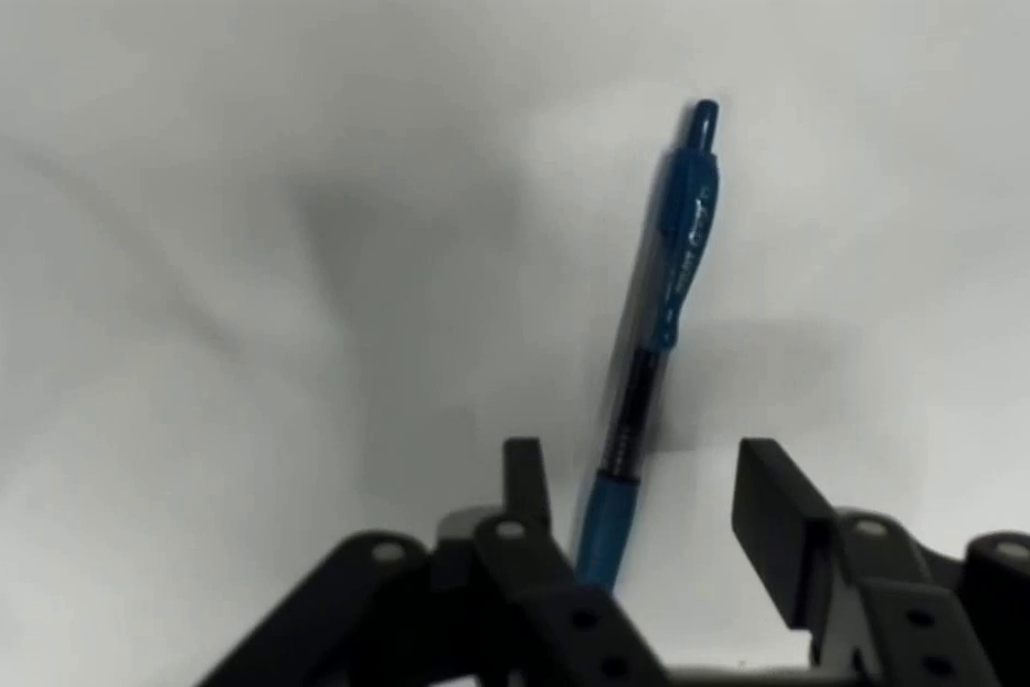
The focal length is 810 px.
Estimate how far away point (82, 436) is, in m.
0.194
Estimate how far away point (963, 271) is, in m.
0.187
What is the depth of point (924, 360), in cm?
19.2
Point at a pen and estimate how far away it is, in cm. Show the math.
Position in the image: (652, 366)
Opposite edges: (618, 335), (671, 349)
Size in the image = √((671 - 618)² + (349 - 335)²) = 55 px
Real size ≈ 1.3 cm
Depth = focal length × real size / size in the image = 810 × 1.3 / 55 = 19.1 cm
